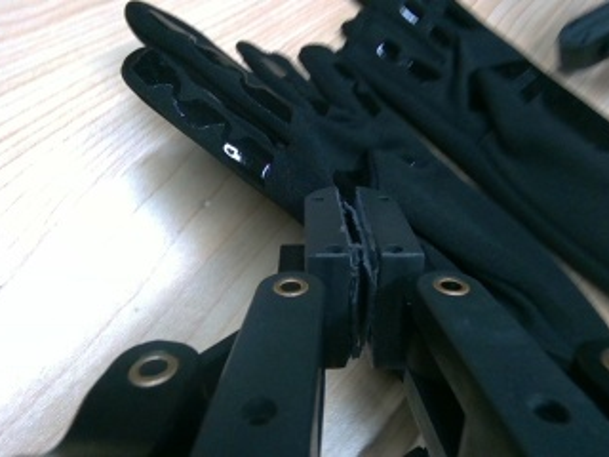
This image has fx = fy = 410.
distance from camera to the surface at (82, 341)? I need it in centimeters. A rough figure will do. 12
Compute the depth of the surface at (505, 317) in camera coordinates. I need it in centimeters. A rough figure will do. 7
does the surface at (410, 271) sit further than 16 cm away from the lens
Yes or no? No
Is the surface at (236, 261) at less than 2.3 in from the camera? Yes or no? No
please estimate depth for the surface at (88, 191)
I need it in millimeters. 137
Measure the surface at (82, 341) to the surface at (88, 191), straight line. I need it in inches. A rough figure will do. 2
